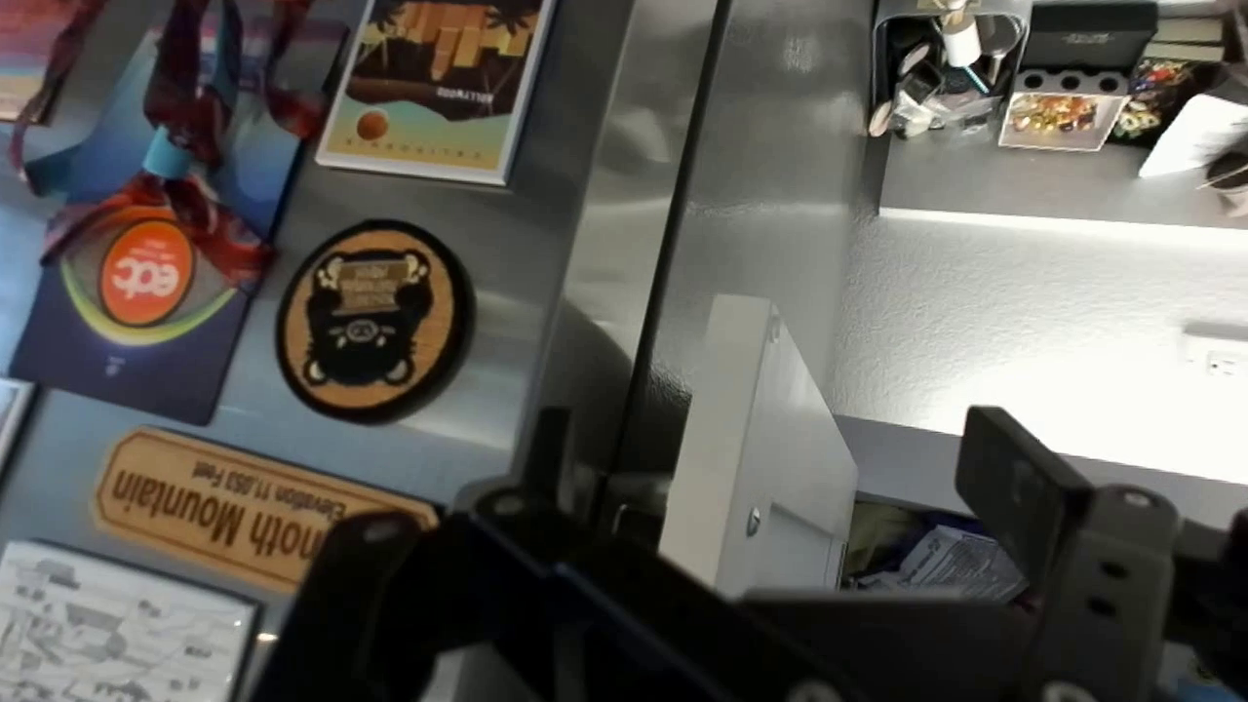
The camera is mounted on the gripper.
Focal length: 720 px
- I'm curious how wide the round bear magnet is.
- 59 millimeters
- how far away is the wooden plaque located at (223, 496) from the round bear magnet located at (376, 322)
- 64 millimeters
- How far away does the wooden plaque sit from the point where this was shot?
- 200 millimeters
